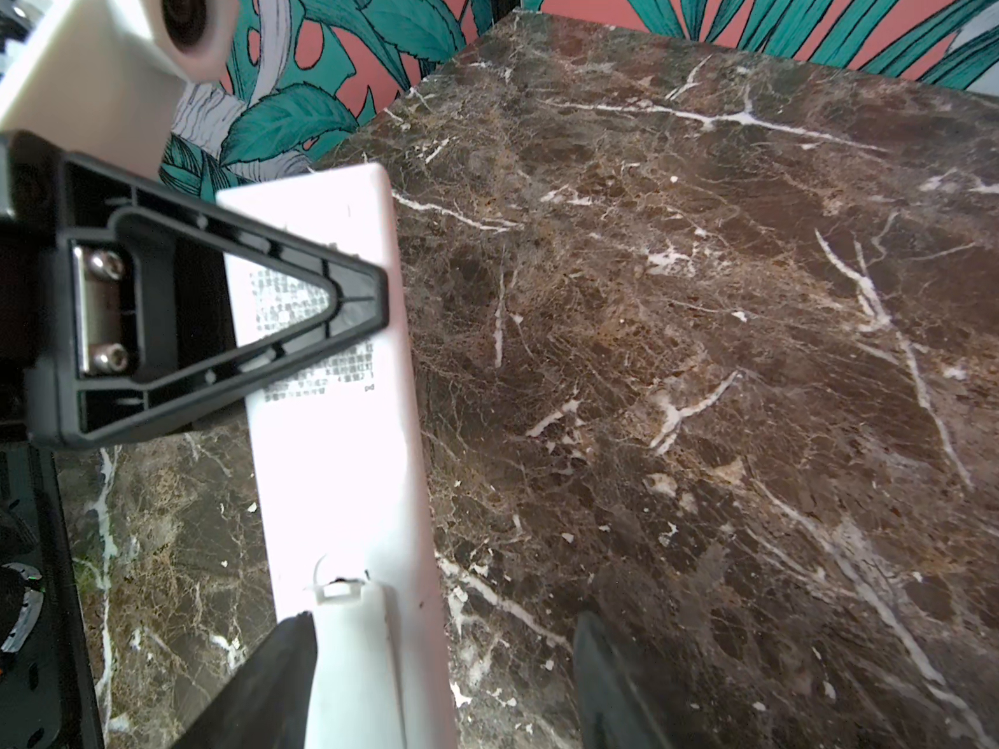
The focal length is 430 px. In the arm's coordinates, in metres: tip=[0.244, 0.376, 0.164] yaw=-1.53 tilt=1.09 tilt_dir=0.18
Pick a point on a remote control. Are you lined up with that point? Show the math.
Remote control: pixel (338, 463)
Where the gripper would land if it went straight down: (459, 652)
Gap right in the image ≈ -0.023 m
Gap up in the image ≈ 0.038 m
Image right, in the arm's axes = (cos(yaw), sin(yaw)) = (cos(-1.53), sin(-1.53)) = (0.041, -0.999)
Image up, in the arm's axes = (-sin(yaw), cos(yaw)) = (0.999, 0.041)
Move = gap right × image right + gap up × image up = -0.023 × (0.041, -0.999) + 0.038 × (0.999, 0.041) = (0.037, 0.025) m
New position = tip + move = (0.244, 0.376) + (0.037, 0.025) = (0.281, 0.401) m
Length of the move = √(0.037² + 0.025²) = 0.045 m
Lined up (within 0.02 m)? 0.045 ≥ 0.02, so no
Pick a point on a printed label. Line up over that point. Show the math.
Printed label: pixel (290, 298)
Where the gripper would land if it went straight down: (459, 652)
Gap right in the image ≈ -0.029 m
Gap up in the image ≈ 0.071 m
Image right, in the arm's axes = (cos(yaw), sin(yaw)) = (cos(-1.53), sin(-1.53)) = (0.041, -0.999)
Image up, in the arm's axes = (-sin(yaw), cos(yaw)) = (0.999, 0.041)
Move = gap right × image right + gap up × image up = -0.029 × (0.041, -0.999) + 0.071 × (0.999, 0.041) = (0.070, 0.032) m
New position = tip + move = (0.244, 0.376) + (0.070, 0.032) = (0.314, 0.408) m
Length of the move = √(0.070² + 0.032²) = 0.077 m
Lined up before the move (within 0.02 m)? 0.077 ≥ 0.02, so no
